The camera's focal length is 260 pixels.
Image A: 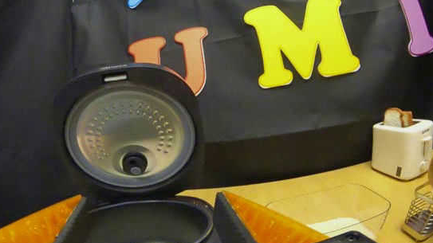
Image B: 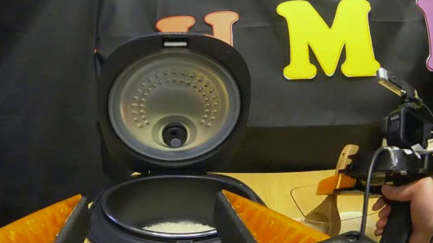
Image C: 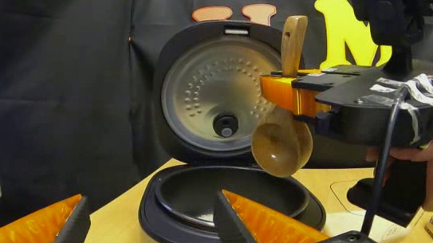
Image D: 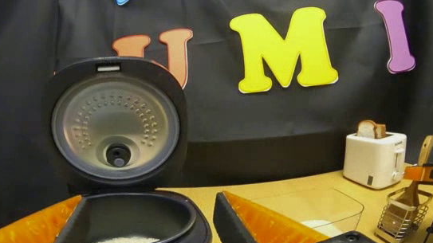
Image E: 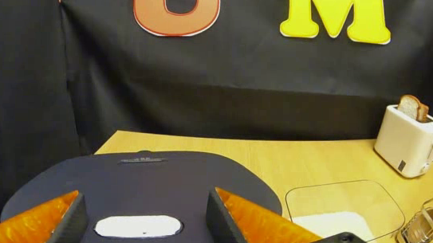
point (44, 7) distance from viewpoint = 60.5 cm
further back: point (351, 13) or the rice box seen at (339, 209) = point (351, 13)
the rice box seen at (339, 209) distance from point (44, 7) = 102.2 cm
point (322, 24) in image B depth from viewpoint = 69.2 cm
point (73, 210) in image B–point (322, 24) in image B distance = 80.8 cm
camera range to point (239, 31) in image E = 62.4 cm
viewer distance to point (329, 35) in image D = 70.9 cm
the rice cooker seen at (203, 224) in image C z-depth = 22.6 cm
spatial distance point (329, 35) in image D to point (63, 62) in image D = 98.2 cm
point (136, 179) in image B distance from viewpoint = 35.8 cm
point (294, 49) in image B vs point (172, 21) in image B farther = point (172, 21) in image B
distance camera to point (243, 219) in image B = 12.2 cm
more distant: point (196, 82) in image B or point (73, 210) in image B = point (196, 82) in image B
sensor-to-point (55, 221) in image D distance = 10.1 cm
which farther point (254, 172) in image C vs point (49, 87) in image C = point (49, 87) in image C
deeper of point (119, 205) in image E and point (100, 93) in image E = point (100, 93) in image E
